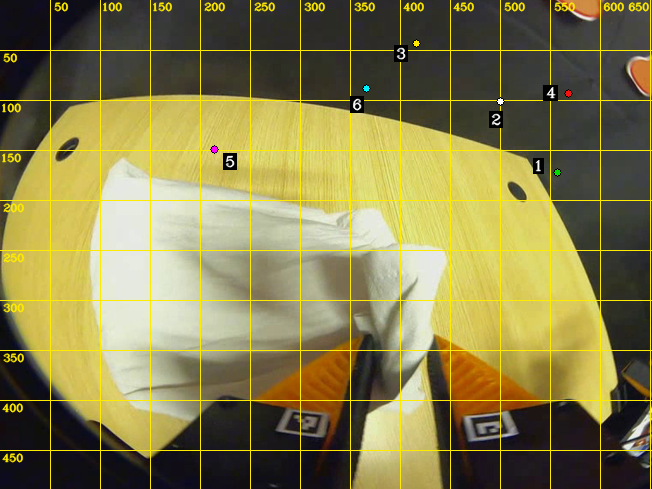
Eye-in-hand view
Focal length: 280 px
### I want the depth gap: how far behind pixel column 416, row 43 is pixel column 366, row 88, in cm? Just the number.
10.8

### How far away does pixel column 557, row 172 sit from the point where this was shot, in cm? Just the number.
46.9

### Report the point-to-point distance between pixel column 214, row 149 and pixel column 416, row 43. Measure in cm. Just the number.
36.3

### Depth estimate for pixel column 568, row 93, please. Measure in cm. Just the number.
26.2

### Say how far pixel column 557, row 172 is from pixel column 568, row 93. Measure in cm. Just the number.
27.8

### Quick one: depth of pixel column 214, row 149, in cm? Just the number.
41.1

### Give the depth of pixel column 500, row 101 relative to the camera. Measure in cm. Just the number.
33.8

